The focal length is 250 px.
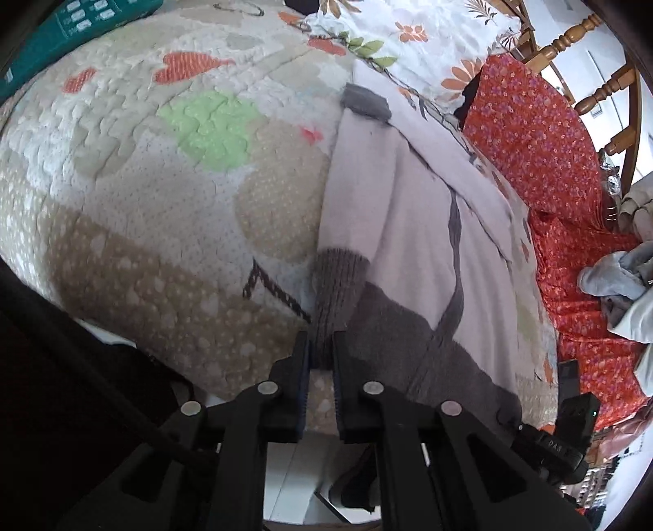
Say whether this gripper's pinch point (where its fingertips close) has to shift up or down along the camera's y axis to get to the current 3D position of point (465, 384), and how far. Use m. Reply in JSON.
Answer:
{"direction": "down", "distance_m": 0.083}

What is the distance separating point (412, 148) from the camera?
1.025 ft

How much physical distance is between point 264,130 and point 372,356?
20.4 cm

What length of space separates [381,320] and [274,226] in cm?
10.2

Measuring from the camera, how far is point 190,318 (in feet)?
0.446

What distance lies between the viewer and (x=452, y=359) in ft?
0.696

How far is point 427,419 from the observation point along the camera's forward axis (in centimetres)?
6.3

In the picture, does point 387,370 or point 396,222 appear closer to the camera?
point 387,370

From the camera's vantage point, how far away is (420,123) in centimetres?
36.6

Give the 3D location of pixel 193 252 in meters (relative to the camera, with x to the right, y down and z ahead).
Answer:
(-0.080, -0.013, 0.140)

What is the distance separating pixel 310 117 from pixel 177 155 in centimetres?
15.3

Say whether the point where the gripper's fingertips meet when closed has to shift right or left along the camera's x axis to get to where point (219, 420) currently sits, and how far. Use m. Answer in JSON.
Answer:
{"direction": "left", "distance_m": 0.031}

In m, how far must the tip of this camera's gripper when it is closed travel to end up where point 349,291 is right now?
0.035

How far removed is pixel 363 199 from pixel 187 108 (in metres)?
0.173

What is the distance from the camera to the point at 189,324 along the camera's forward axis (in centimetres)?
13.6

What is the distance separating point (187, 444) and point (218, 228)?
13.1 centimetres

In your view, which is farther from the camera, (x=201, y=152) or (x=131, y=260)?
(x=201, y=152)

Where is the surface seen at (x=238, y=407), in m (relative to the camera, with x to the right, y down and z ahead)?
(-0.026, 0.041, 0.066)

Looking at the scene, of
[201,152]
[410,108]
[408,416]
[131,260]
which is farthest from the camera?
[410,108]

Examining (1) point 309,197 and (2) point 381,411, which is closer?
(2) point 381,411

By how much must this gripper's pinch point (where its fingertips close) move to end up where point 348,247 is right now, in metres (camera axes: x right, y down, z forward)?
(0.018, -0.053, 0.037)

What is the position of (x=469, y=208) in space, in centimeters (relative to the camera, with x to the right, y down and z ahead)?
(23.2, -10.3, 34.0)

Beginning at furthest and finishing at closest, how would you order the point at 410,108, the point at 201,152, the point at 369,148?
the point at 410,108, the point at 369,148, the point at 201,152

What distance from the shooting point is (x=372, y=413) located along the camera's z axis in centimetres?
7.0

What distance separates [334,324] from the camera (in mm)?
136

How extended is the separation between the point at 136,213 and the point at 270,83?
0.714ft

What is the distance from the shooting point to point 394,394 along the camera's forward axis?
0.073 m
